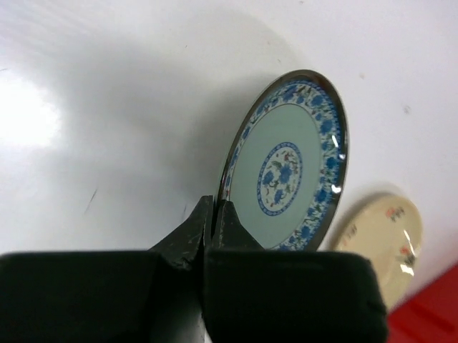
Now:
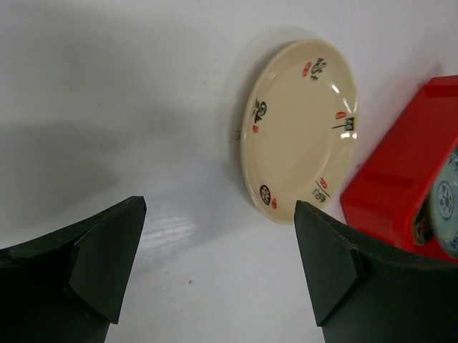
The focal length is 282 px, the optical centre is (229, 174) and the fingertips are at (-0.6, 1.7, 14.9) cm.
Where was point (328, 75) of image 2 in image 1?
[404, 222]
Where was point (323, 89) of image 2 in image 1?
[397, 230]
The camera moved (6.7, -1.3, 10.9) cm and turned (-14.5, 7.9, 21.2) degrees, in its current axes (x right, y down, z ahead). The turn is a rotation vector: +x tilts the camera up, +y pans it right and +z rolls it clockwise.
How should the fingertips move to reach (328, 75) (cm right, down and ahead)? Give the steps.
In image 1: (404, 222)
Lens distortion: small, but the shift is too small to rely on once the turn is undone
Depth ≈ 24.3 cm
Right of the camera ≈ 8.7 cm
Down from the camera ≈ -8.6 cm
From the fingertips = (right, down, depth) - fingertips = (8.7, -8.6, 24.3) - (-0.6, 1.7, 14.9) = (9.3, -10.3, 9.4) cm
Between the fingers? no
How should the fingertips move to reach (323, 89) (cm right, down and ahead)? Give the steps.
In image 1: (397, 230)
Lens distortion: small, but the shift is too small to rely on once the turn is undone
Depth ≈ 24.6 cm
Right of the camera = (x - centre x) · depth / focal length = (323 - 229) · 24.6 / 282 = 8.2 cm
Down from the camera = (y - centre y) · depth / focal length = (89 - 174) · 24.6 / 282 = -7.4 cm
From the fingertips = (right, down, depth) - fingertips = (8.2, -7.4, 24.6) - (-0.6, 1.7, 14.9) = (8.8, -9.1, 9.7) cm
Between the fingers? no
